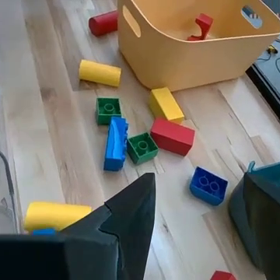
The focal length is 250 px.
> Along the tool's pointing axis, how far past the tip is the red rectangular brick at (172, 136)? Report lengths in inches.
9.0 in
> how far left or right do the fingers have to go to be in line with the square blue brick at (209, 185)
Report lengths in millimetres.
right by 36 mm
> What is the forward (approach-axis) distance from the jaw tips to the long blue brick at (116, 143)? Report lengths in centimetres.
19.1 cm
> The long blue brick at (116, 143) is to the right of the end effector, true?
no
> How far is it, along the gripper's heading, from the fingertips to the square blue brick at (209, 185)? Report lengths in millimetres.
196 mm
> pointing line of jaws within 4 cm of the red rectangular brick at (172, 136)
no
